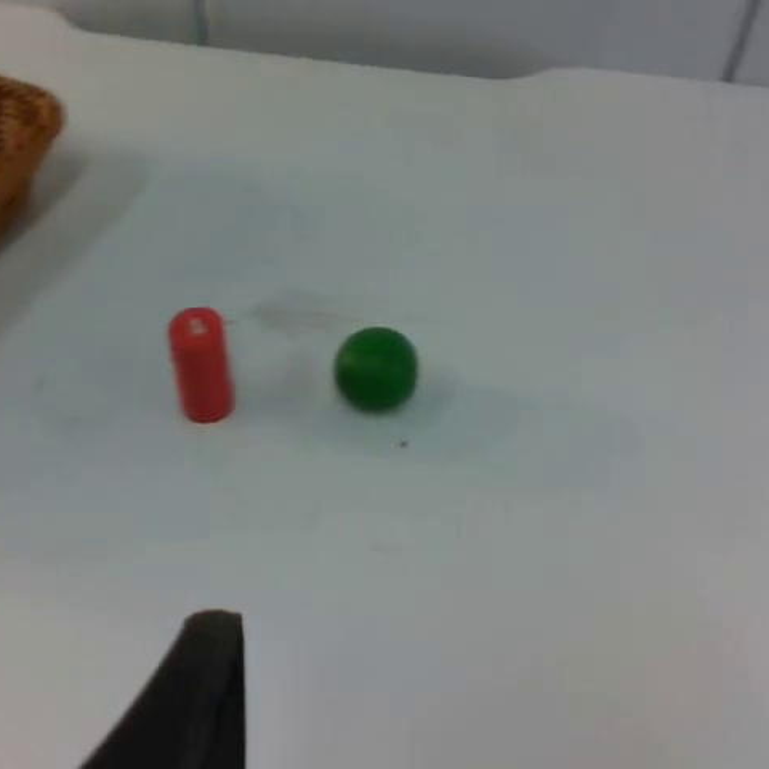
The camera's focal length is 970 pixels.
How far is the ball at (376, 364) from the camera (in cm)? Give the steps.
Real span ≈ 4.4 cm
Opposite edges: (376, 327), (376, 412)
Apparent span = 412 - 327 = 85 px
Distance from the camera = focal length × real span / apparent span = 970 × 4.4 / 85 = 50.2 cm
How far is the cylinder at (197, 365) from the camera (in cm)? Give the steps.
Real span ≈ 2.8 cm
Opposite edges: (174, 369), (229, 361)
Apparent span = √((229 - 174)² + (369 - 361)²) = 56 px
Distance from the camera = focal length × real span / apparent span = 970 × 2.8 / 56 = 48.5 cm
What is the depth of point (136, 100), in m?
0.730
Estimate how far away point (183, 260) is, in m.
0.608
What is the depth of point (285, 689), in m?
0.419
